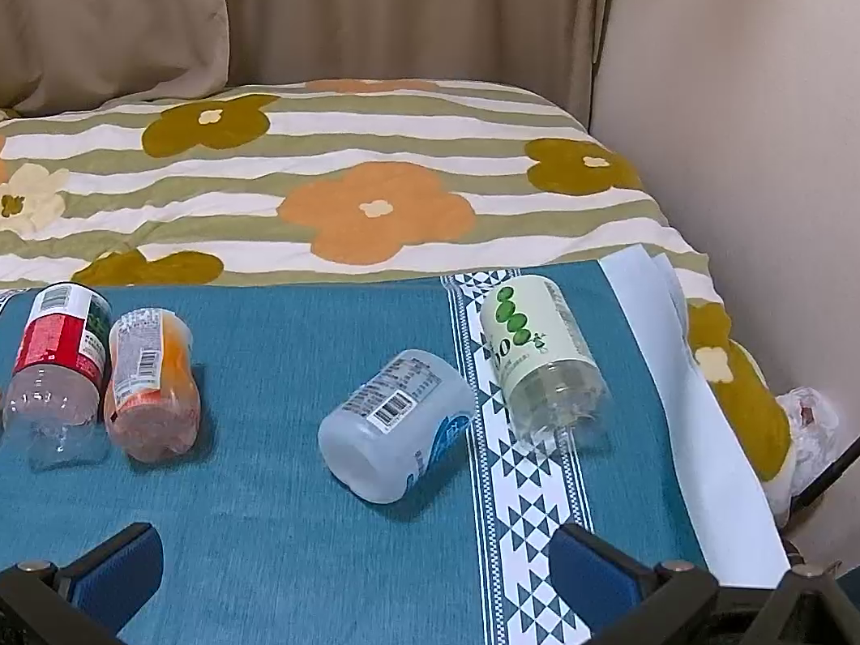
If a robot asked for the item further left, in the camera's view, chose wrongly, which did it take, the pale green-dotted cup at 541,362 or the barcode label at 392,406?
A: the barcode label
B: the pale green-dotted cup
B
In the camera image, is it false that the barcode label at 392,406 isn't on the pale green-dotted cup at 541,362's left?
A: yes
B: no
A
